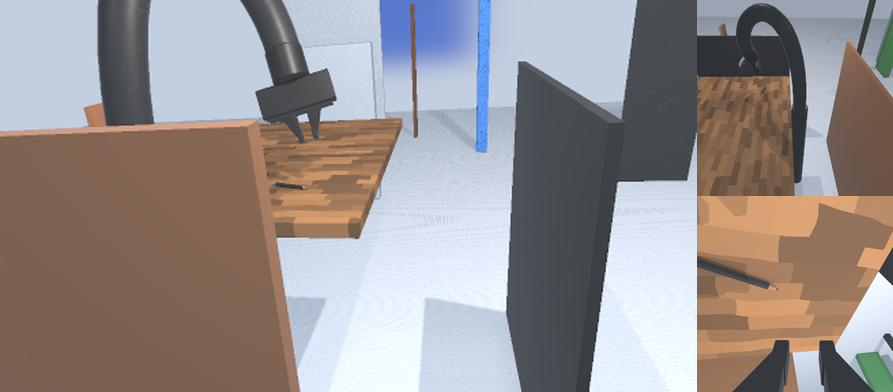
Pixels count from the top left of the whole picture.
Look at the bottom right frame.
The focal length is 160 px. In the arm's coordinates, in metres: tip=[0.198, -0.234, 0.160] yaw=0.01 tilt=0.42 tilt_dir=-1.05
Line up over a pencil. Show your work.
Pencil: at (726, 272)
Going straight down, the gripper lands at: (786, 272)
Gap right in the picture: about -0.057 m
Gap up in the picture: about 0.012 m
Picture right, in the arm's axes = (cos(yaw), sin(yaw)) = (cos(0.01), sin(0.01)) = (1.000, 0.010)
Picture up, in the arm's axes = (-sin(yaw), cos(yaw)) = (-0.010, 1.000)
Move = gap right * picture right + gap up * picture up = -0.057 * (1.000, 0.010) + 0.012 * (-0.010, 1.000) = (-0.057, 0.011) m
Target = tip + move = (0.198, -0.234) + (-0.057, 0.011) = (0.141, -0.223) m
Distance to move = sqrt((-0.057)^2 + 0.011^2) = 0.058 m
Already lined up (within 0.02 m)? 0.058 >= 0.02, so no
